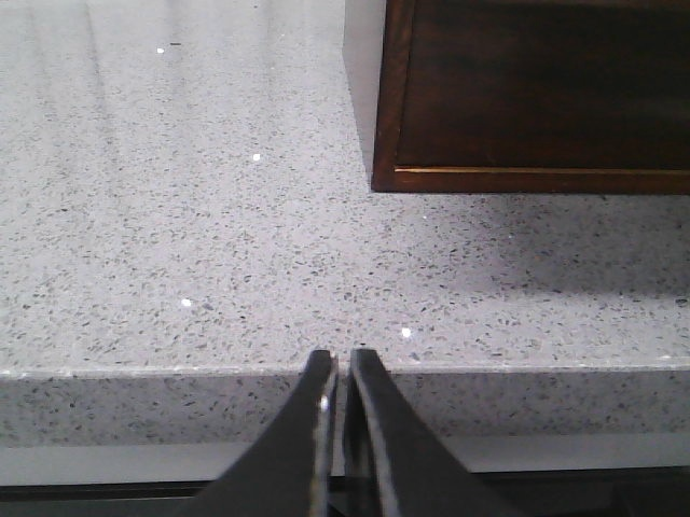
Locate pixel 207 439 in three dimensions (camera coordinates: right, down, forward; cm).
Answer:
(-5.2, 7.6, 20.0)

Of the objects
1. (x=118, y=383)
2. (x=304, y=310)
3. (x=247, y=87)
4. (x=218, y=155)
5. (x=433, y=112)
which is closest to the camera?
(x=118, y=383)

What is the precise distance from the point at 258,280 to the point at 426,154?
0.368 feet

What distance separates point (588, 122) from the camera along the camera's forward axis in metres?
0.267

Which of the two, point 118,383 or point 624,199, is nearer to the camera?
point 118,383

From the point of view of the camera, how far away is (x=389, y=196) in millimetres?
284

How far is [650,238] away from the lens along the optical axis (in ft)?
0.846

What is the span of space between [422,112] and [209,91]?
0.689 ft

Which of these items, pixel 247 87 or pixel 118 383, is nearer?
pixel 118 383

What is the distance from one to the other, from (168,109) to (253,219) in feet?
0.525

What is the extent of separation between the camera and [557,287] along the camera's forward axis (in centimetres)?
22.6

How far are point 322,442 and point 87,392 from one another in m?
0.139

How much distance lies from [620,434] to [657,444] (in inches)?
0.69

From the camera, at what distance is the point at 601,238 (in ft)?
0.842

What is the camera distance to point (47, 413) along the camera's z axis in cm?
18.9

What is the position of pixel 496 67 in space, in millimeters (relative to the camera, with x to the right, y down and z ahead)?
(70, -79, 249)

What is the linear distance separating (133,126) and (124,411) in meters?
0.214

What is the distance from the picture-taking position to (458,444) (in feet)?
0.675

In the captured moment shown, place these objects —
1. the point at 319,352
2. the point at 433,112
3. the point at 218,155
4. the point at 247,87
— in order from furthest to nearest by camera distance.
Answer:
the point at 247,87
the point at 218,155
the point at 433,112
the point at 319,352

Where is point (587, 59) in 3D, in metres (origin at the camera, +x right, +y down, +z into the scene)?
(0.112, -0.082, 0.248)

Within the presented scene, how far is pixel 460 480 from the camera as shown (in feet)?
0.225

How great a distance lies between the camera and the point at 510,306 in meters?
0.215

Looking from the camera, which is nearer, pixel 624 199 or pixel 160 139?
pixel 624 199
